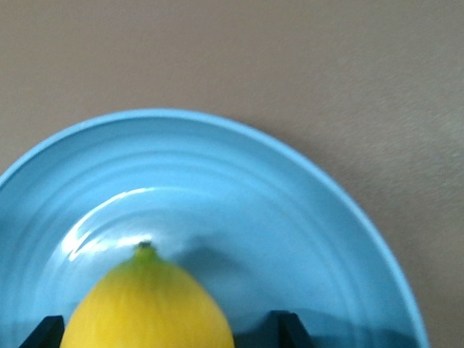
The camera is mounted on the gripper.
Q: fingertips—the blue plate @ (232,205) distance (millimeters)?
A: 59
Q: Which side of the fingers is the lemon on, and how far over (millimeters)? Count right as positive.
A: -5
